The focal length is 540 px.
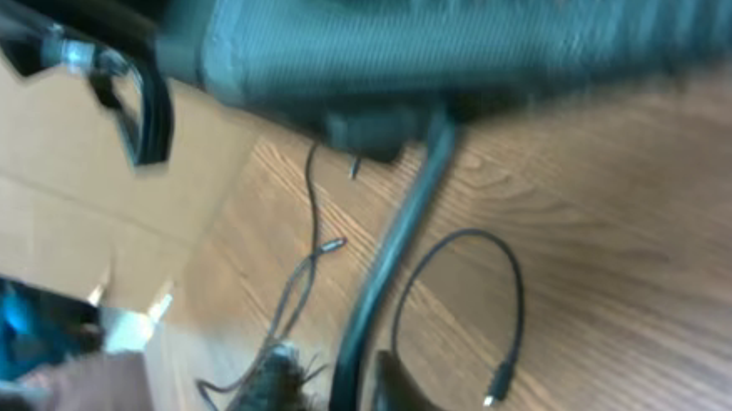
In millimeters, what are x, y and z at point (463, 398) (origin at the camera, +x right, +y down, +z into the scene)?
(74, 147, 424)

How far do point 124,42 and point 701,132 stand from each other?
1.252ft

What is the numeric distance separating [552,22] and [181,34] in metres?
0.053

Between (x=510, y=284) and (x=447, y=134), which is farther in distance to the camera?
(x=510, y=284)

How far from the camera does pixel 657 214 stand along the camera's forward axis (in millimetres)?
365

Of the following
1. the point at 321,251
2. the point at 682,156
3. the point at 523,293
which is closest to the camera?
the point at 682,156

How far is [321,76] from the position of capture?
74 mm

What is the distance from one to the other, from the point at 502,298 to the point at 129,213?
2.067 ft

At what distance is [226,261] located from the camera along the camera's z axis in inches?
31.79

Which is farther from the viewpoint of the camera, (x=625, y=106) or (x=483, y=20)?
(x=625, y=106)

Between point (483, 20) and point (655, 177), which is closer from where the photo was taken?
point (483, 20)

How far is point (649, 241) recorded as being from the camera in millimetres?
362

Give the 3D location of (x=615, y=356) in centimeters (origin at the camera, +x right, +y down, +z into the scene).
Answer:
(15.7, 9.5, 35.3)

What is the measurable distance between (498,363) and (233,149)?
0.608 m

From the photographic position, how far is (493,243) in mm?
457

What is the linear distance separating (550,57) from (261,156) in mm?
812

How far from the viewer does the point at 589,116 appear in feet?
1.414

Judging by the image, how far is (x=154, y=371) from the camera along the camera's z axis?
85.8 centimetres

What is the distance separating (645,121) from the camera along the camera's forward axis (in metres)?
0.394

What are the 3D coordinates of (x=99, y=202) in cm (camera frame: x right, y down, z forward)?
(-40.7, -0.4, 80.8)

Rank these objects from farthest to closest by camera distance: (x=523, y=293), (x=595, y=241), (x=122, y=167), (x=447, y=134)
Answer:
(x=122, y=167) → (x=523, y=293) → (x=595, y=241) → (x=447, y=134)

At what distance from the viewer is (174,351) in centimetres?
82.6

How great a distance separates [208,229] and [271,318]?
0.996ft
